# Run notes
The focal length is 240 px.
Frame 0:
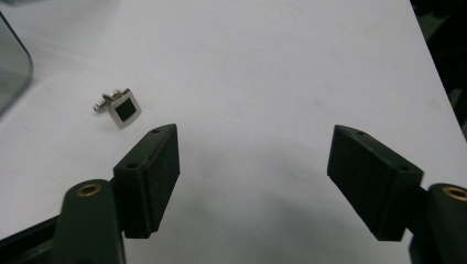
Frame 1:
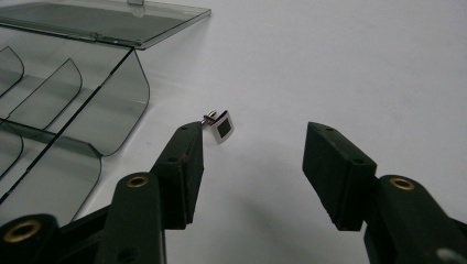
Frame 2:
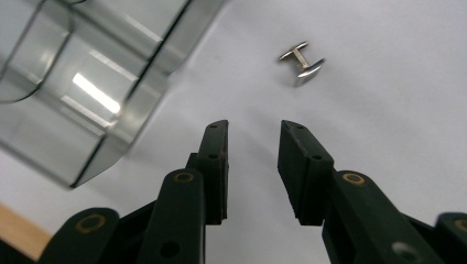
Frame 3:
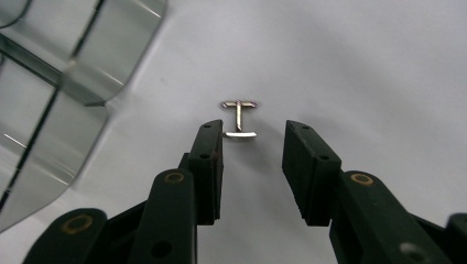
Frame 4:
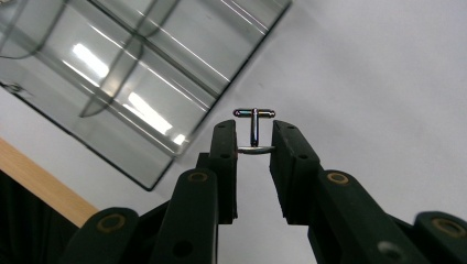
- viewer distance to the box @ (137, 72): 16 centimeters
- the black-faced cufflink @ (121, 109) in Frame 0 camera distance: 12 centimeters
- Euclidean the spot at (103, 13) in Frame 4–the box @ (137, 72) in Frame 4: 4 centimeters
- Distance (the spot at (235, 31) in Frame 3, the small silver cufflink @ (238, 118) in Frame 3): 4 centimeters
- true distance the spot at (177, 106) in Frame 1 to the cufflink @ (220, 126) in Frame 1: 4 centimeters
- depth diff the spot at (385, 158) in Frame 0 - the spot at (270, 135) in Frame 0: -7 centimeters
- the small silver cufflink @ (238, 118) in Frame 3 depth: 12 centimeters
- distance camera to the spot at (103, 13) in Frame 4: 15 centimeters
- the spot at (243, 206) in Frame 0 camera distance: 12 centimeters
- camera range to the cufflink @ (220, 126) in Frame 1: 15 centimeters
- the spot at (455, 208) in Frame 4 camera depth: 17 centimeters
